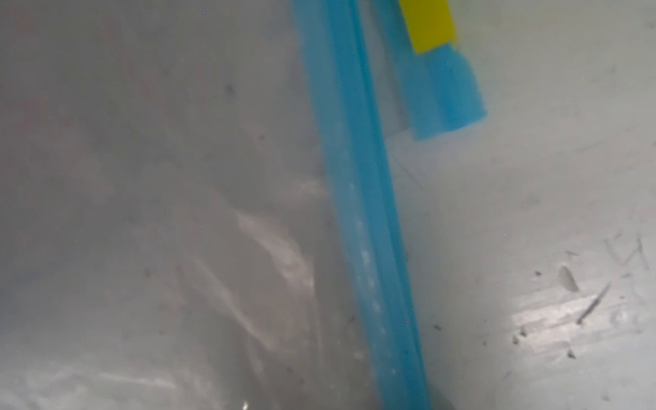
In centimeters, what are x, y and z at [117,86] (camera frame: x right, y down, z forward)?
(-4.1, -2.2, 9.1)

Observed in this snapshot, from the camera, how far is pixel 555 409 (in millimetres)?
81

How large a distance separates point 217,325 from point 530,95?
0.085m

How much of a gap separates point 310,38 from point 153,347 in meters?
0.075

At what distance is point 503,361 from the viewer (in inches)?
3.25

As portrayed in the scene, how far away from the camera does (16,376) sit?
0.352 feet

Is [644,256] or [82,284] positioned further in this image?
[82,284]

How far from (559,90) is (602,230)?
0.030 m

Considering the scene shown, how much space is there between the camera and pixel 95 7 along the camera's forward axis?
9.0cm

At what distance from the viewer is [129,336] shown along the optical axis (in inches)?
3.94

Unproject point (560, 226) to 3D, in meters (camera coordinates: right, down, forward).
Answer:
(0.051, 0.004, 0.075)

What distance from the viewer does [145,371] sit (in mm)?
101

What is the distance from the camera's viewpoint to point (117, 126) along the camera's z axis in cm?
9.3

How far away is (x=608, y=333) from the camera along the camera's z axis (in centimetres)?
7.6

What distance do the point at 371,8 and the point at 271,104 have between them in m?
0.027

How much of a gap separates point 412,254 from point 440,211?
0.011 metres

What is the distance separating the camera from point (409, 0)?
73 millimetres

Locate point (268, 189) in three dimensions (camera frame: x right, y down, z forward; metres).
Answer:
(-0.012, -0.003, 0.088)
